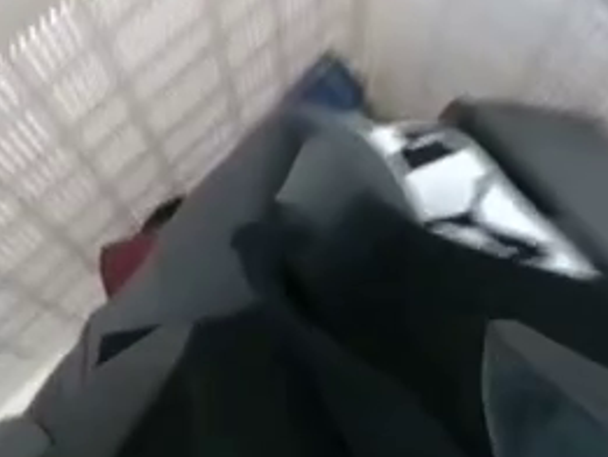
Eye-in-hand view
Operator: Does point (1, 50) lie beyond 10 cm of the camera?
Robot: Yep.
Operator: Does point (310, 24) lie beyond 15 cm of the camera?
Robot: Yep.
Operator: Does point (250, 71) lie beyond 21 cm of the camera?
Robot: Yep.
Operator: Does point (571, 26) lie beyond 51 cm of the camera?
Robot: Nope.
